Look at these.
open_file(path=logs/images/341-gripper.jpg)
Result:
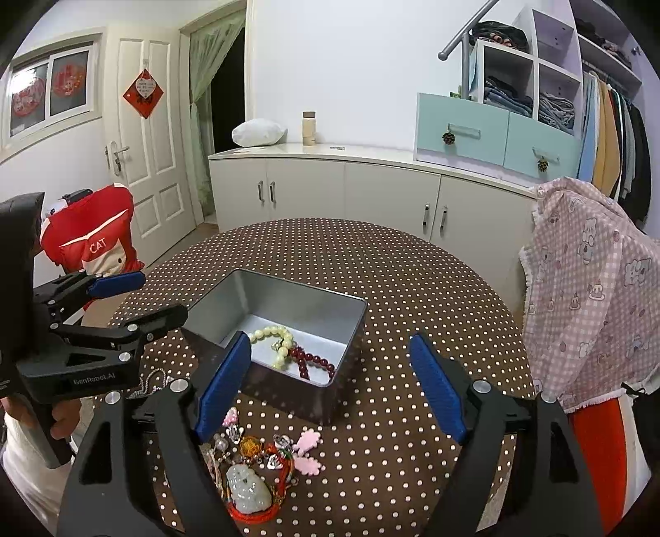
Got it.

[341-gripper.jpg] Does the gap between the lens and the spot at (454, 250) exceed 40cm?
Yes.
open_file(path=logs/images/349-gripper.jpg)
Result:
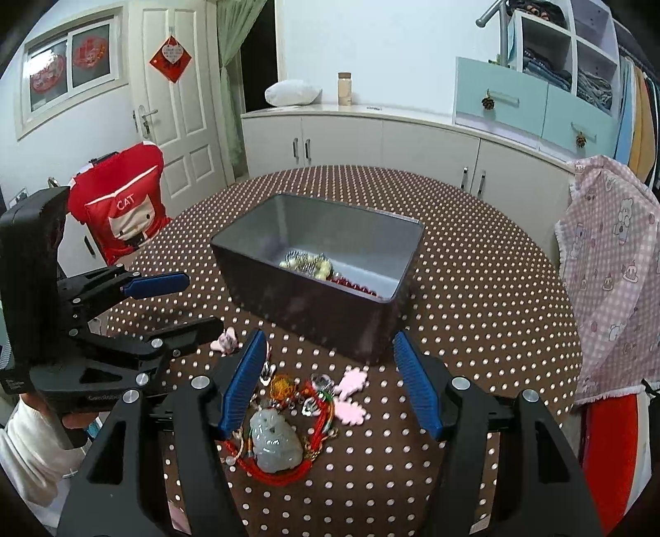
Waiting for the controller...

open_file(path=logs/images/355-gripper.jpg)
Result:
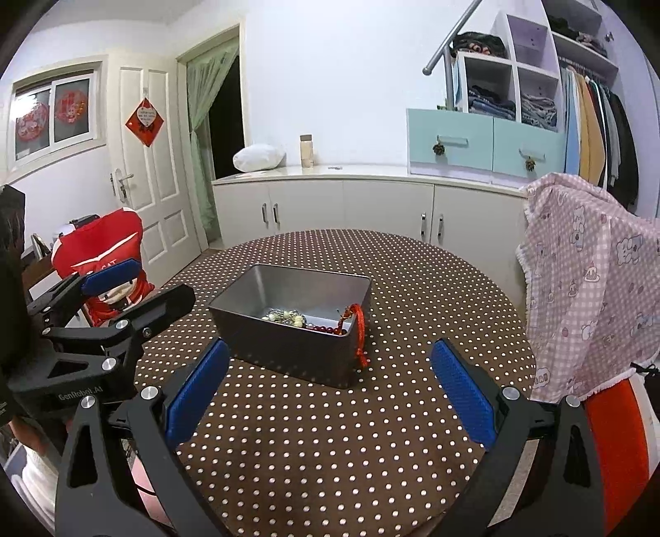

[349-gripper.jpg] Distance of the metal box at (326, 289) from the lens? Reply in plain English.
The metal box at (326, 289) sits about 14cm away.
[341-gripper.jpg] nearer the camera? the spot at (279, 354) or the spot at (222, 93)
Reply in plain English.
The spot at (279, 354) is nearer the lens.
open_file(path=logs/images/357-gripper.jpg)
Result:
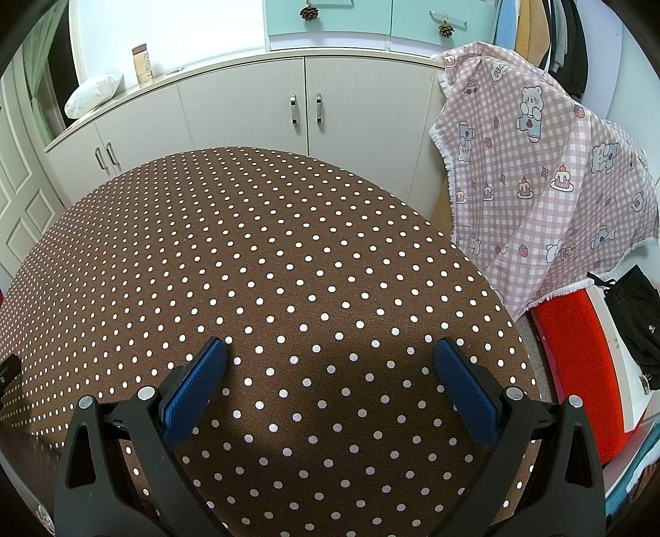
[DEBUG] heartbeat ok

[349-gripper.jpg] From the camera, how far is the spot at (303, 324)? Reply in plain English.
18cm.
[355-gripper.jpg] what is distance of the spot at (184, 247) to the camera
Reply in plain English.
Looks like 208cm.
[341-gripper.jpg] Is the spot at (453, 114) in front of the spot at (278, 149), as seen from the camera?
Yes.
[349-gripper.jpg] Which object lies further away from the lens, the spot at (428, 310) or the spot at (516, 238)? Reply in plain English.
The farther one is the spot at (516, 238).
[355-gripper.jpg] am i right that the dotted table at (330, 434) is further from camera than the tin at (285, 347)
No.
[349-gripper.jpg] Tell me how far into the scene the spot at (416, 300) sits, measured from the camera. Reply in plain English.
The depth is 21cm.
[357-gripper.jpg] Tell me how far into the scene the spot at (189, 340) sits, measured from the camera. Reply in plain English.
Around 11cm.
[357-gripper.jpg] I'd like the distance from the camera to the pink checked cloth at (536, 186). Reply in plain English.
I'd say 39cm.
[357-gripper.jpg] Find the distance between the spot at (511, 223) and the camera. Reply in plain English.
The spot at (511, 223) sits about 49cm away.
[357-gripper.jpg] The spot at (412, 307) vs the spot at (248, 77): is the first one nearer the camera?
Yes.
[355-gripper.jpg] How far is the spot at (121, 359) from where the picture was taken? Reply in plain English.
It's about 8cm away.
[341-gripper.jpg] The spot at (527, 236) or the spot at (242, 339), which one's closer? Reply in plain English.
The spot at (242, 339) is nearer the lens.
